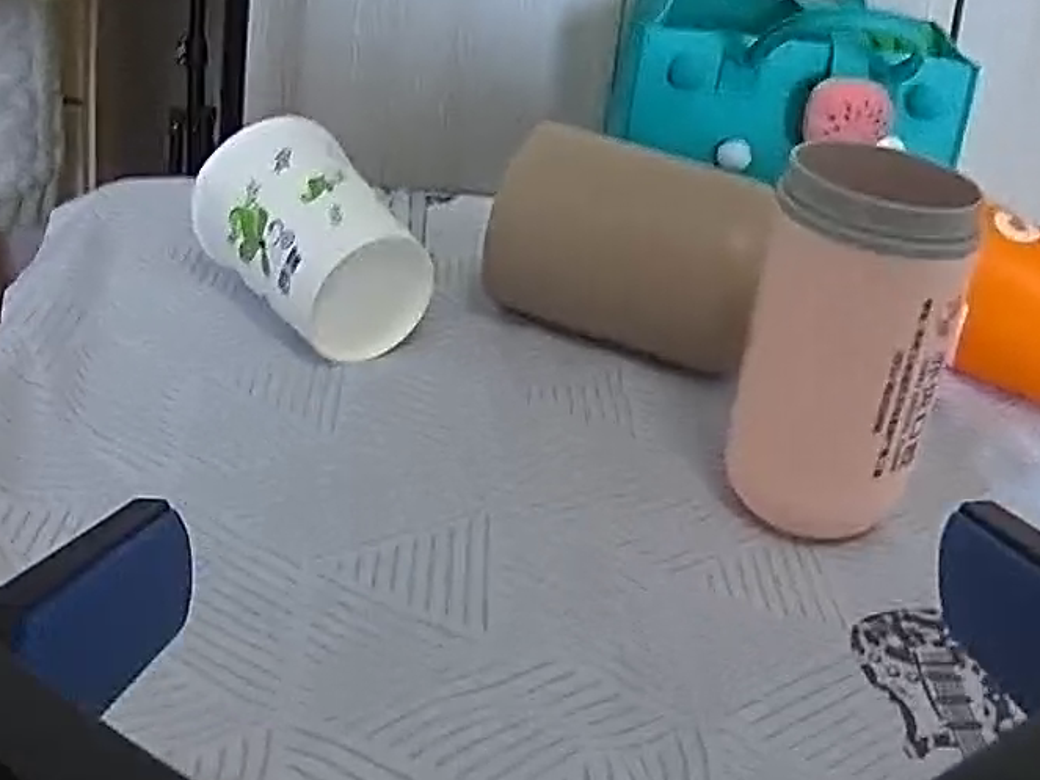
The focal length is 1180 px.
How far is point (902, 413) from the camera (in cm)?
32.9
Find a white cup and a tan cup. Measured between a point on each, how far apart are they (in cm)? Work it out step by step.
White cup: pixel (312, 239), depth ≈ 40.3 cm
Tan cup: pixel (618, 261), depth ≈ 42.8 cm
Offset across the image ≈ 10.8 cm
Depth offset = 42.8 − 40.3 = 2.5 cm
Distance = √(offset across the image² + depth offset²) = √(10.8² + 2.5²) = 11.1 cm
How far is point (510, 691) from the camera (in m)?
0.28
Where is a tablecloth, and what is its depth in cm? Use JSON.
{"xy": [380, 524], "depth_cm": 33.3}
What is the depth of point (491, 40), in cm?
107.7
